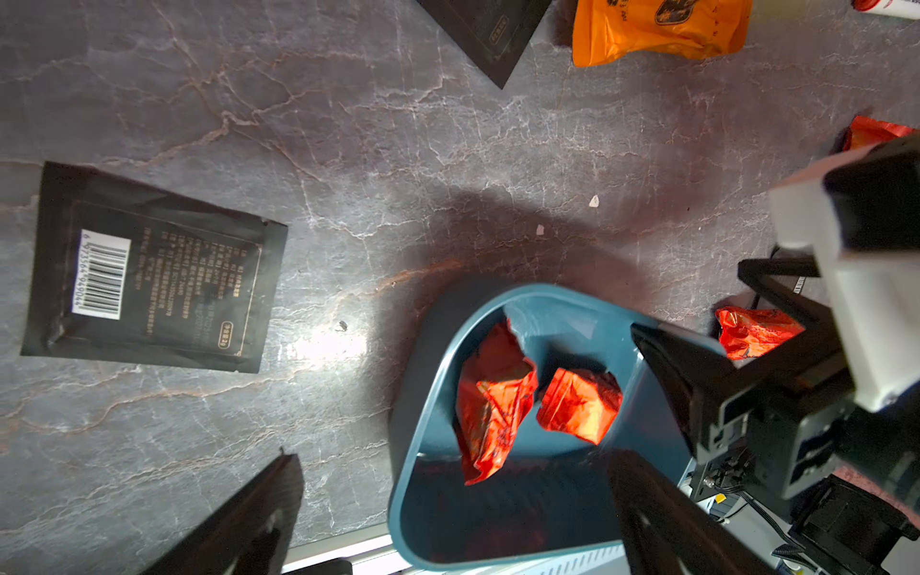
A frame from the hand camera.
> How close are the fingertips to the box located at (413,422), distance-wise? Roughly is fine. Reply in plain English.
The separation between the fingertips and the box located at (413,422) measures 6 centimeters.
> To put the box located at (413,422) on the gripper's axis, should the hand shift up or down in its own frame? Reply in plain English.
For pointing at the box located at (413,422), the required vertical shift in the gripper's own frame is down.
